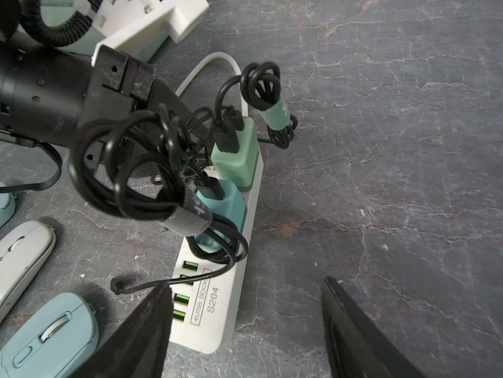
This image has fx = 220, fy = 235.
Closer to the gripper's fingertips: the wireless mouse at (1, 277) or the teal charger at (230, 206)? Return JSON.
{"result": "teal charger"}
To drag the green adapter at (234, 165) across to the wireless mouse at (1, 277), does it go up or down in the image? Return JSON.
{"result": "down"}
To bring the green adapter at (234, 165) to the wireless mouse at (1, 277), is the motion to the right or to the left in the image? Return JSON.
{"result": "left"}
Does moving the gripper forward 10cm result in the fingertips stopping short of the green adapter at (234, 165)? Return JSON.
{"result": false}
